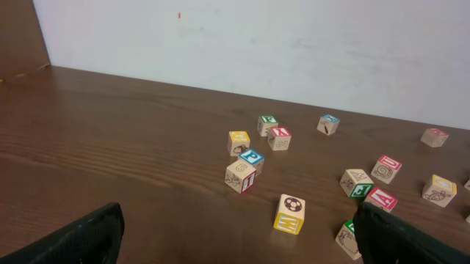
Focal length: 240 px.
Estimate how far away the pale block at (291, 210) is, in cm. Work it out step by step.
Real size ≈ 4.2 cm
Edge pixels: (286, 232), (295, 197)
Size in the image = √((295 − 286)² + (232 − 197)²) = 36 px
Depth = focal length × real size / size in the image = 240 × 4.2 / 36 = 28.0 cm
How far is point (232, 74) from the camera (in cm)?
59.9
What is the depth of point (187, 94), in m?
0.577
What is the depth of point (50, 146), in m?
0.361
